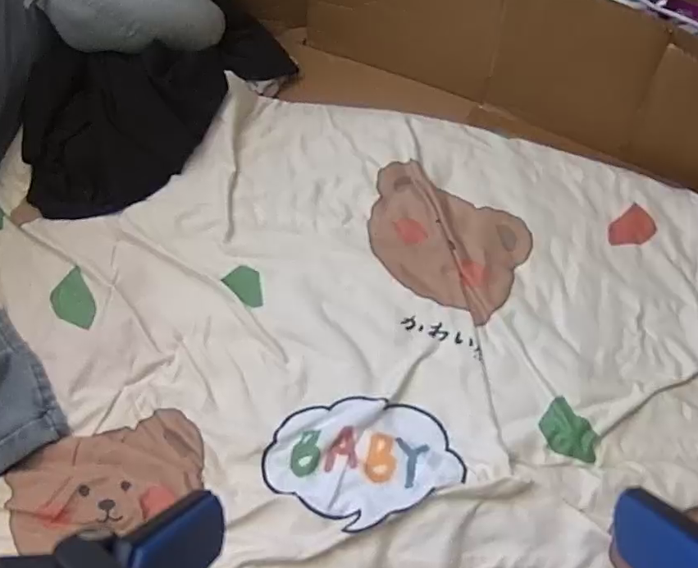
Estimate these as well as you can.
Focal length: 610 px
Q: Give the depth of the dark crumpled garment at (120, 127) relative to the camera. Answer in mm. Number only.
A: 673
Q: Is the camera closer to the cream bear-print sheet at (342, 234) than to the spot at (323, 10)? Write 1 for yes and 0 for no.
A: 1
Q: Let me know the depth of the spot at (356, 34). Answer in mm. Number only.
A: 847
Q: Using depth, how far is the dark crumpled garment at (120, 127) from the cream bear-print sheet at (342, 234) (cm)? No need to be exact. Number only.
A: 31
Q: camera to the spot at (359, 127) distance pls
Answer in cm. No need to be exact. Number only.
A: 76
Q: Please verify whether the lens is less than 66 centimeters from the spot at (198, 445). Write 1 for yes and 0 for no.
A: 1
